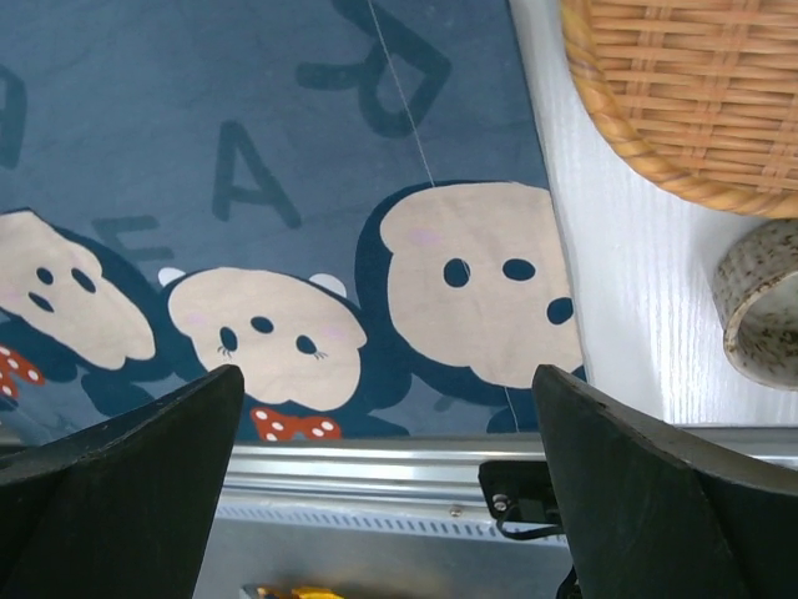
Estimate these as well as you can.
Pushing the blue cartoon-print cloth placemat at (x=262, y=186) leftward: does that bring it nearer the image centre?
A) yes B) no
B) no
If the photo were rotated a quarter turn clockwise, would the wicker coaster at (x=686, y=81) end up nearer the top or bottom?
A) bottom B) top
A) bottom
